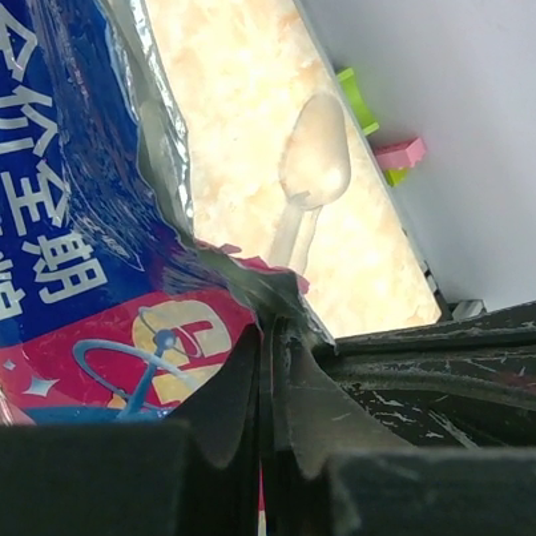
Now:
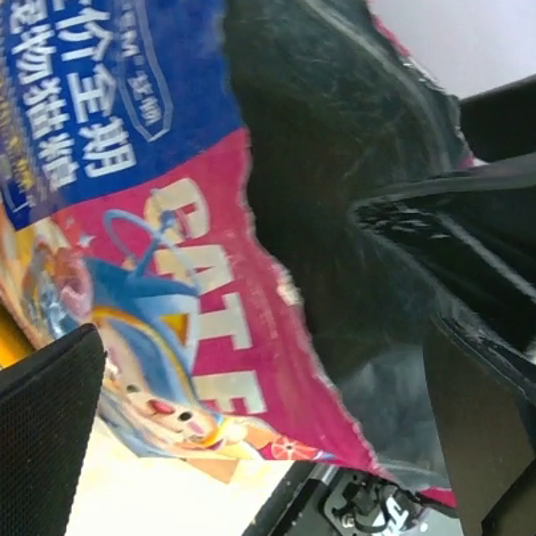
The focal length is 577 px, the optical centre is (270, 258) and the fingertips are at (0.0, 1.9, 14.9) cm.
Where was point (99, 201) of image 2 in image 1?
[58, 334]
